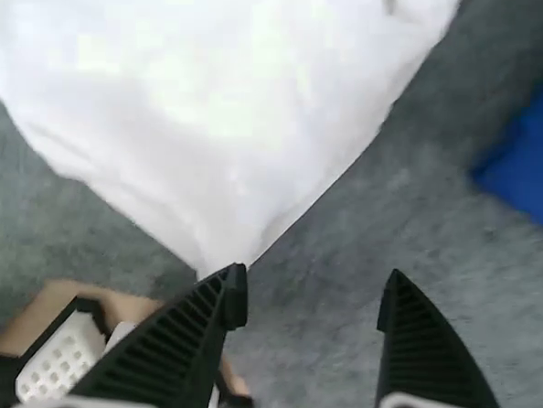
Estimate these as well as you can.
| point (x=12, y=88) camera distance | 18.0 centimetres |
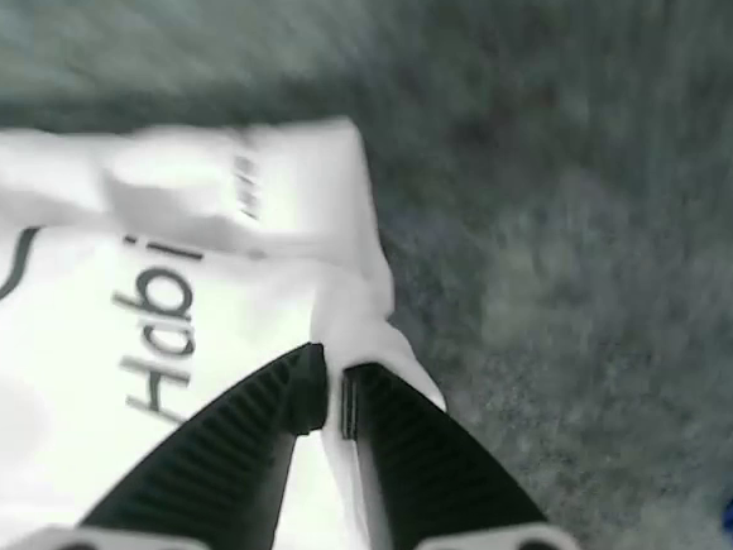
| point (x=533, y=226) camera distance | 14.7 centimetres |
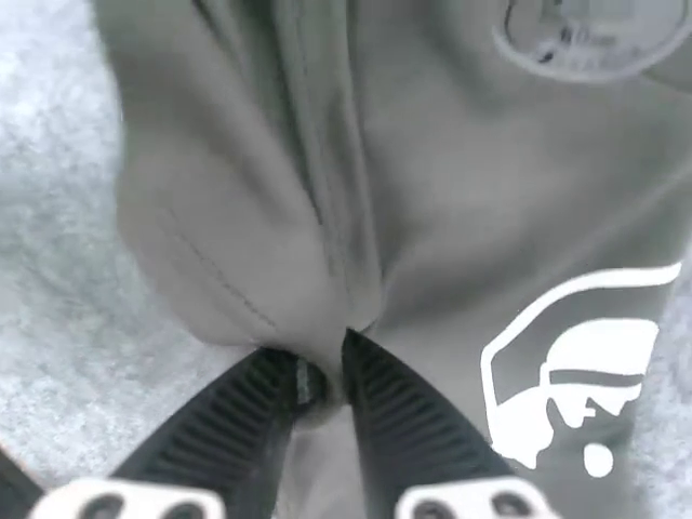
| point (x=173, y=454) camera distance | 8.4 centimetres |
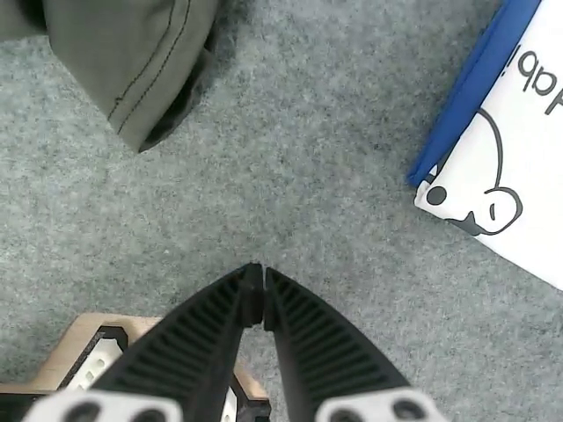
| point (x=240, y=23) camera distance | 21.2 centimetres |
